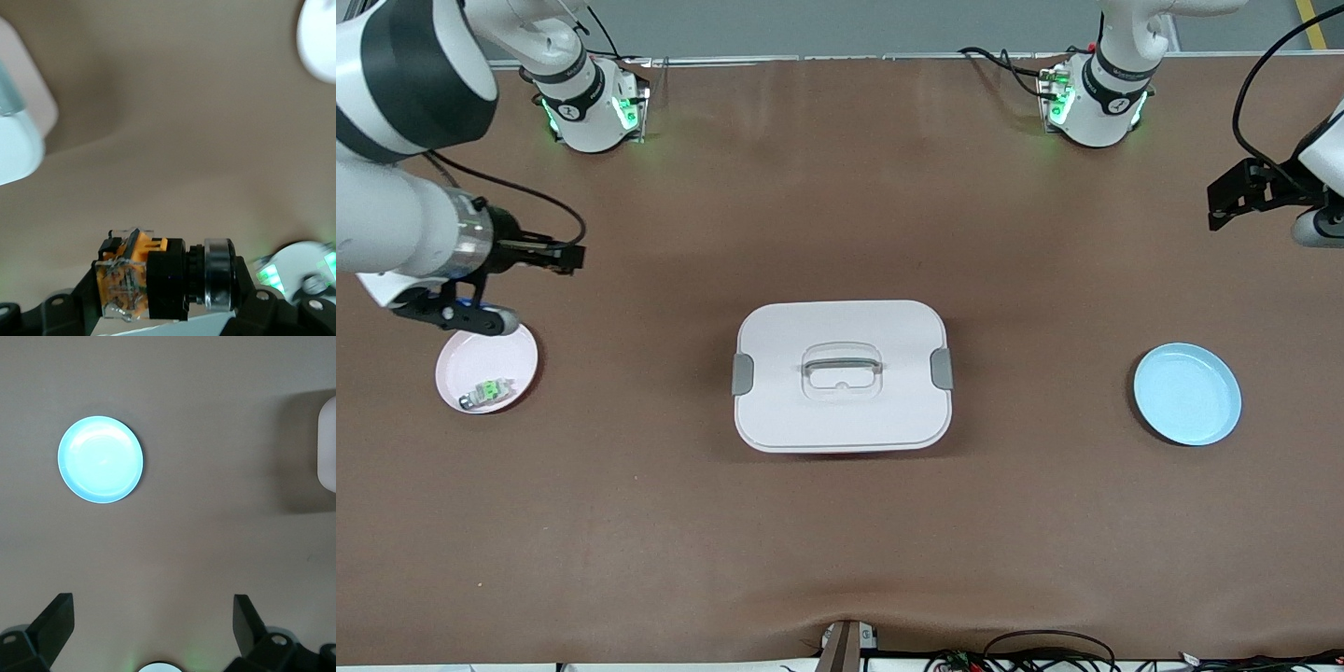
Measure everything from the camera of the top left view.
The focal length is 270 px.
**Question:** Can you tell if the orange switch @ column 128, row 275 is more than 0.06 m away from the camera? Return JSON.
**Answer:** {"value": true}

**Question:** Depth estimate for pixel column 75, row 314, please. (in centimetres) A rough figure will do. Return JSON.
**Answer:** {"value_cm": 10}

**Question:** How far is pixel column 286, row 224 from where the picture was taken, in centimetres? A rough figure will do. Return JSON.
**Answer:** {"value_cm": 62}

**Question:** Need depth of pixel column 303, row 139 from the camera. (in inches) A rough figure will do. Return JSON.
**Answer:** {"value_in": 20}

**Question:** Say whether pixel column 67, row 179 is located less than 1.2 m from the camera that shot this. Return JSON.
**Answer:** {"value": true}

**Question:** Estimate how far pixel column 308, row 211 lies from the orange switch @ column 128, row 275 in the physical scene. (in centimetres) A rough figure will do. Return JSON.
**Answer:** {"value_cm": 59}

